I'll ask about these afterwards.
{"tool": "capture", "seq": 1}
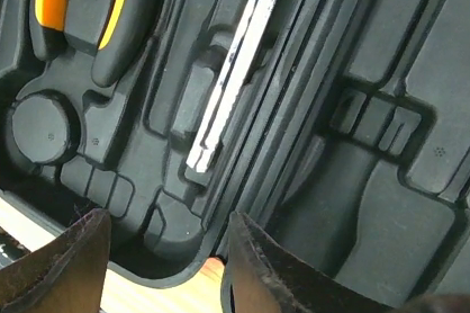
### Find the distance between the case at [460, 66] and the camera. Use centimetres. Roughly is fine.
14cm

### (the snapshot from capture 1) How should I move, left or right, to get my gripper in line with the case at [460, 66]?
Right

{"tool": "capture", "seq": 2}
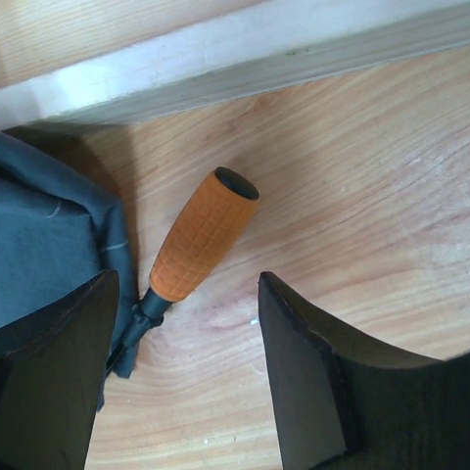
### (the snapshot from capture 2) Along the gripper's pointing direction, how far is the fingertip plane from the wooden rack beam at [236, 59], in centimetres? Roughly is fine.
3cm

